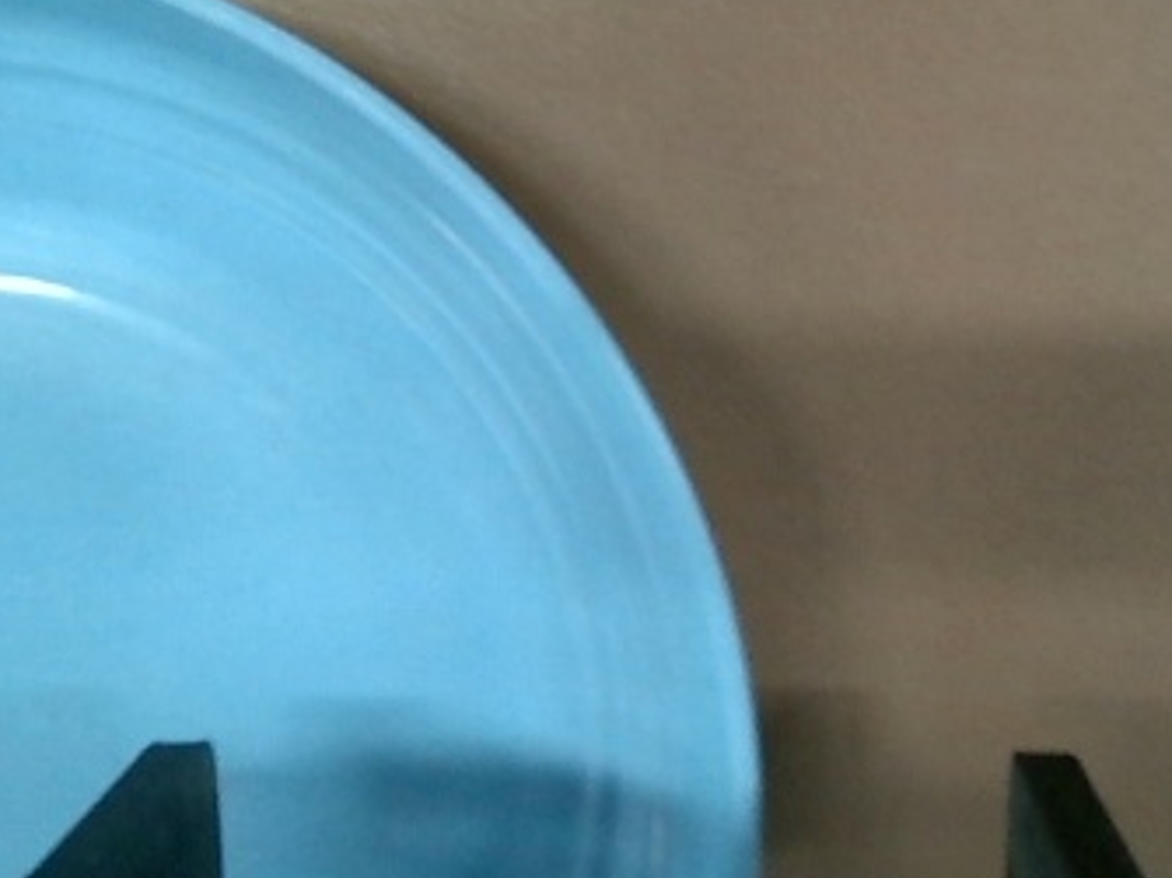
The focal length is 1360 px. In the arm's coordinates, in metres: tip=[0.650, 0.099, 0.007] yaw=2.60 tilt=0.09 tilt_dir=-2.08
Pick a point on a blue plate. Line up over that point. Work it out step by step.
Blue plate: at (82, 390)
Spot straight below the gripper: (626, 785)
Error right in the picture ~ -0.067 m
Error up in the picture ~ 0.049 m
Picture right, in the arm's axes = (cos(yaw), sin(yaw)) = (cos(2.60), sin(2.60)) = (-0.857, 0.516)
Picture up, in the arm's axes = (-sin(yaw), cos(yaw)) = (-0.516, -0.857)
Move = error right * picture right + error up * picture up = -0.067 * (-0.857, 0.516) + 0.049 * (-0.516, -0.857) = (0.032, -0.077) m
New position = tip + move = (0.650, 0.099) + (0.032, -0.077) = (0.682, 0.022) m
Length of the move = sqrt(0.032**2 + (-0.077)**2) = 0.083 m
Lined up already (within 0.02 m)? 0.083 >= 0.02, so no
